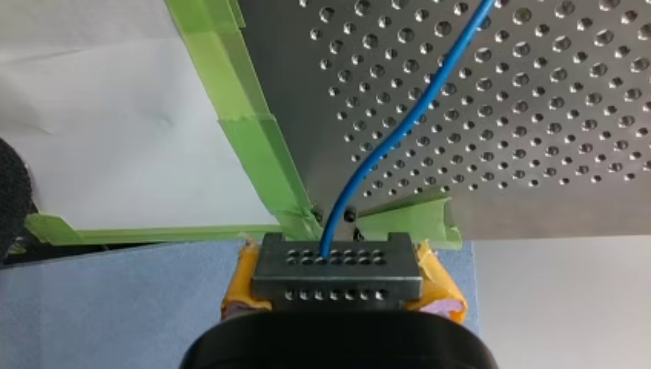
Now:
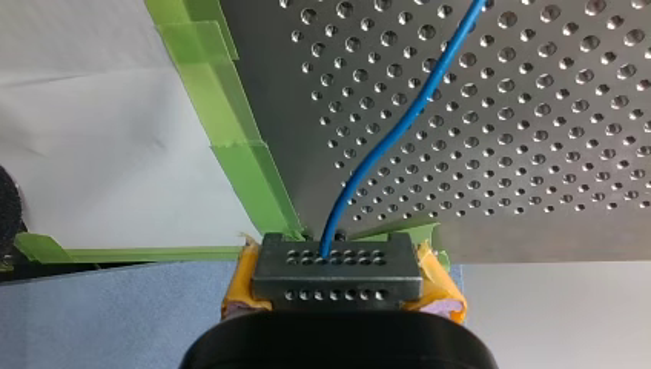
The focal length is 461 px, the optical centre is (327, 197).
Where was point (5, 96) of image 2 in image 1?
[12, 72]
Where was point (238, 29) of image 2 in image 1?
out of view
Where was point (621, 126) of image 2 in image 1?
[640, 91]
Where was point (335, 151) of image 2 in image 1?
[344, 123]
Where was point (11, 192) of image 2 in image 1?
[20, 173]
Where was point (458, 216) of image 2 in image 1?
[470, 190]
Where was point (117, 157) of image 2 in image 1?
[125, 134]
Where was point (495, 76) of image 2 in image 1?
[510, 39]
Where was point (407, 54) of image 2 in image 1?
[419, 18]
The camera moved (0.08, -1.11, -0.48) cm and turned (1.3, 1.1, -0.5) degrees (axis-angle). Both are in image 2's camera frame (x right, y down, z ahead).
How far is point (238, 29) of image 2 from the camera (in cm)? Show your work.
Same point in image 1: out of view, so can't triangulate
Depth by eye ≈ 26.5 cm
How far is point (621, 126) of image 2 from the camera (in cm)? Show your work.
Same point in image 1: (640, 91)
Lens distortion: small
Without the rotation = (640, 91) rotated by (-1.3, -1.1, 0.5) degrees = (627, 106)
Shift in y = 106 - 126 = -20 px
Pixels from centre = 106 - 197 = -91 px
Depth = (focal length · move down - pixels from centre · move ahead) / shift = (461 · (-1.11) - (-91) · (-0.48)) / (-20) = (-511.71 - 43.68) / (-20) = -555.39 / (-20) = 27.8 cm
